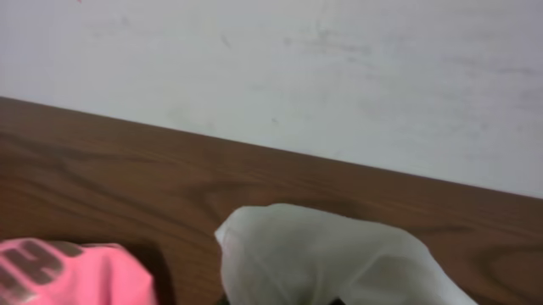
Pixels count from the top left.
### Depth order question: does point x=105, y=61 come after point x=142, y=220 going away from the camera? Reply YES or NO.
YES

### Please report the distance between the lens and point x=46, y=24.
About 34.4 centimetres

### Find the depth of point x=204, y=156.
About 35.2 centimetres

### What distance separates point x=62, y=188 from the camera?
About 30.5 centimetres

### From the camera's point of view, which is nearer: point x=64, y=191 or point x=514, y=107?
Point x=514, y=107

